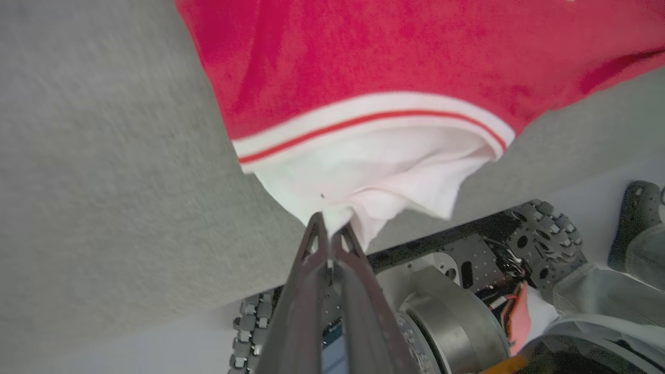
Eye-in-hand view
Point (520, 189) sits 0.215 m from the camera.
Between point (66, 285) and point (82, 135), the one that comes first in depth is point (82, 135).
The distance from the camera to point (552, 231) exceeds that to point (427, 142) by 0.343 m.
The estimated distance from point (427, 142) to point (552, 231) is 0.517 m.
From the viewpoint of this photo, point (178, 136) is 0.121 m away.
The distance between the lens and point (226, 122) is 0.121 m.
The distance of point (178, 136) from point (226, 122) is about 0.024 m.
